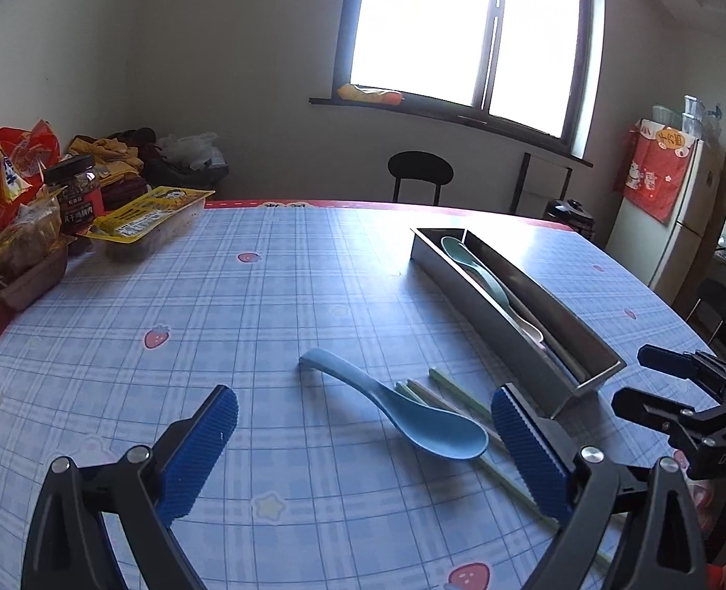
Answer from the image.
I need the actual distance from pixel <475, 271> to pixel <437, 520>, not the on-screen one. In mm, please. Roughly is fine. Answer: 255
I need the actual distance from pixel <519, 294> to pixel <545, 75>, not the on-screen one. In mm, please. Roughly is fine. Answer: 1708
I need the actual distance from pixel <486, 455> to pixel <472, 134>, not the on-screen one. In mm, please. Roughly is fine. Answer: 1409
What's the range from the camera to pixel <519, 294>, in mm? Roughly is fine. Answer: 340
Depth estimate for pixel <486, 455>, please. In mm, please. Roughly is fine. Answer: 184
Say the depth of pixel <475, 271>. In mm, please. Roughly is fine. Answer: 332
